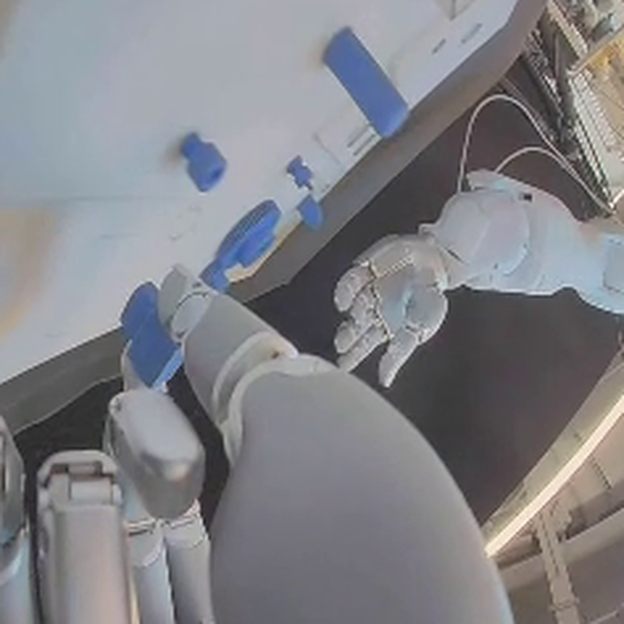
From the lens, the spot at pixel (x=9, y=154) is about 2.3in away.
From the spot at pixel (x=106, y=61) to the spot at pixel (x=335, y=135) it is 8.1in.
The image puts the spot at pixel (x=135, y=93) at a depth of 3.2in.
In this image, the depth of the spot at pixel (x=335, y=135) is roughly 10.1in.
